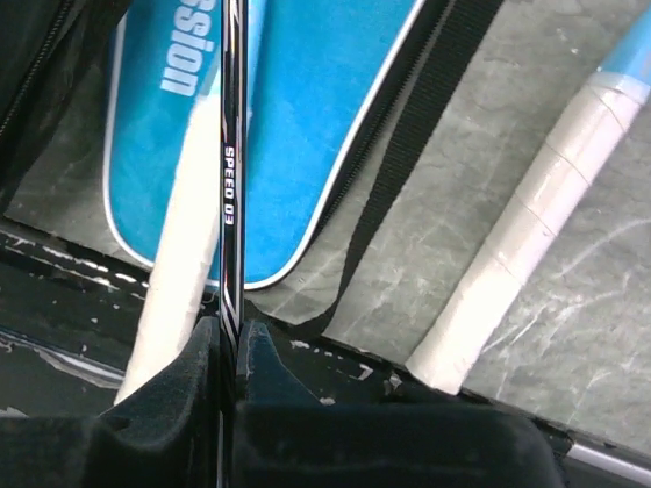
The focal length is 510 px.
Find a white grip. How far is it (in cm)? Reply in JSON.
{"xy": [599, 114], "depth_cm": 20.8}
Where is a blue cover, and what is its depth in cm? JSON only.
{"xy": [333, 33], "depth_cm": 21.1}
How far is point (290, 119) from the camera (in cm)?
22.4
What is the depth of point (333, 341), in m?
0.282
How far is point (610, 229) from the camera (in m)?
0.250
